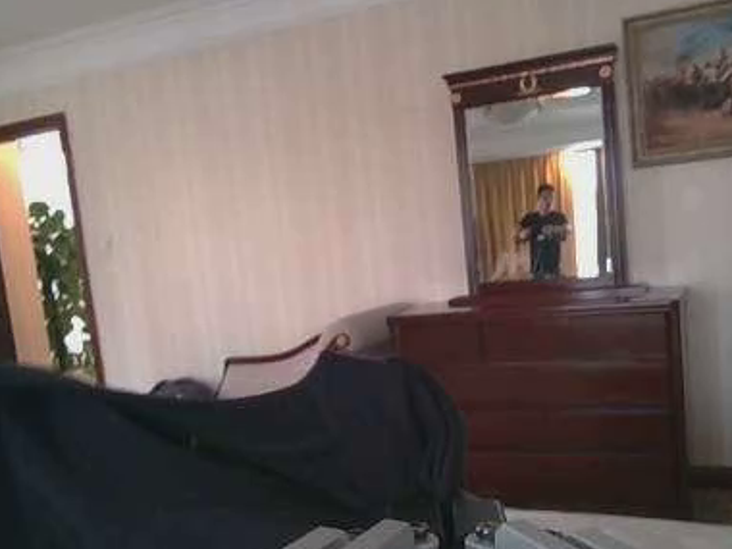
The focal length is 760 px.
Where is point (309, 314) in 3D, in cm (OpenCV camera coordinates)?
(-29.0, 21.3, 390.6)

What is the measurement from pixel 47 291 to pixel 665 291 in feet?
13.515

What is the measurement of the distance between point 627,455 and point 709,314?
2.440 ft

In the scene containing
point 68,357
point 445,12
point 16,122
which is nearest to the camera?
point 445,12

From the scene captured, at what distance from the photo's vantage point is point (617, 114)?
3.158 m

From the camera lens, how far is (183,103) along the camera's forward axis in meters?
4.134

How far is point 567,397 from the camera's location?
9.458ft

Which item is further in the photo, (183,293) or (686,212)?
(183,293)

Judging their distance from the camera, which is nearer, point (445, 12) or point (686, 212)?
point (686, 212)

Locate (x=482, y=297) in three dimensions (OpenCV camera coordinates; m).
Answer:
(0.528, 0.107, 3.400)

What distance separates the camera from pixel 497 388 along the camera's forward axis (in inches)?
118.15

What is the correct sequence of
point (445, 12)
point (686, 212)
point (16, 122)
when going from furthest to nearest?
point (16, 122)
point (445, 12)
point (686, 212)

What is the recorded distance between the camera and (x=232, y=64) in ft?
13.074

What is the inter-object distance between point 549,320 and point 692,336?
2.318ft

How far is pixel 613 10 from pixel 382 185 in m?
1.267

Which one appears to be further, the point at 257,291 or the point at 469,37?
the point at 257,291

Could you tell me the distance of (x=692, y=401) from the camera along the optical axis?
313.2 centimetres

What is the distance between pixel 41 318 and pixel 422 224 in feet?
10.088

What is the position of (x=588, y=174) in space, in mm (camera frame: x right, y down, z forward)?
(949, -425, 3216)

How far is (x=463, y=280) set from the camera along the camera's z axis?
11.597 ft

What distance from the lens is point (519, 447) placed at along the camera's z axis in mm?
2968

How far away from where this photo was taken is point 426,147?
356.0 centimetres

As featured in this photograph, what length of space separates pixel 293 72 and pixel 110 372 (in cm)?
204.7
